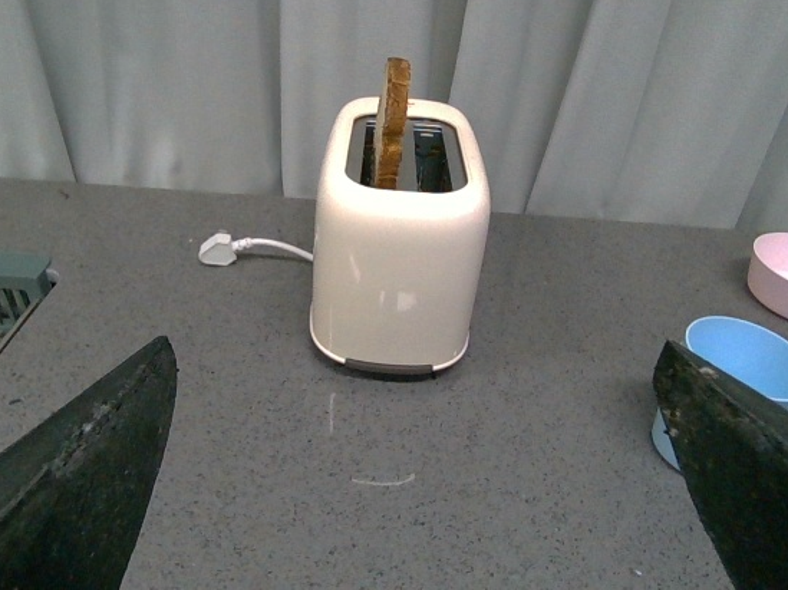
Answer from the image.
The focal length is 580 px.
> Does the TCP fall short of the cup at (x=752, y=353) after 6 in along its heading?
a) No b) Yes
b) Yes
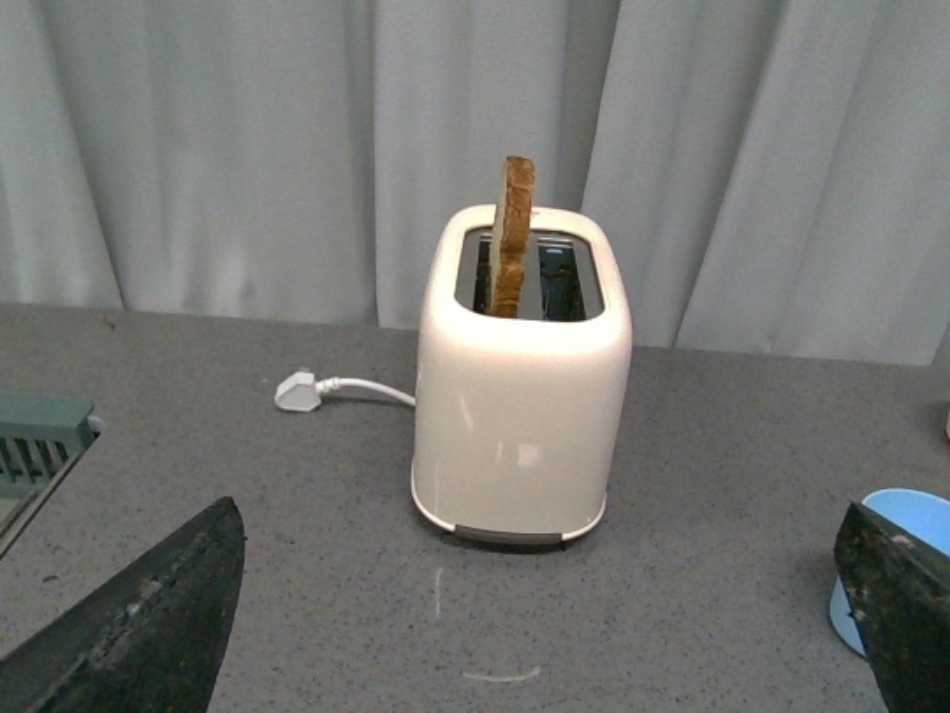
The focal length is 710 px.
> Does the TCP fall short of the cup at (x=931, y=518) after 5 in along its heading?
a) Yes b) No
a) Yes
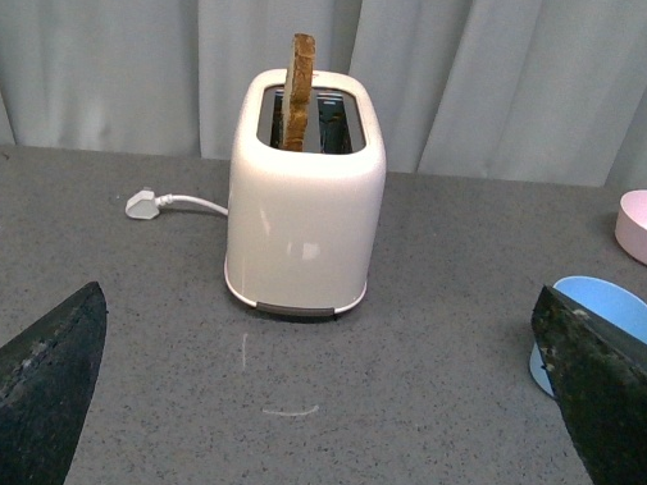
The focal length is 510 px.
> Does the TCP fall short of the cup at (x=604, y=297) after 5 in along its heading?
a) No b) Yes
b) Yes
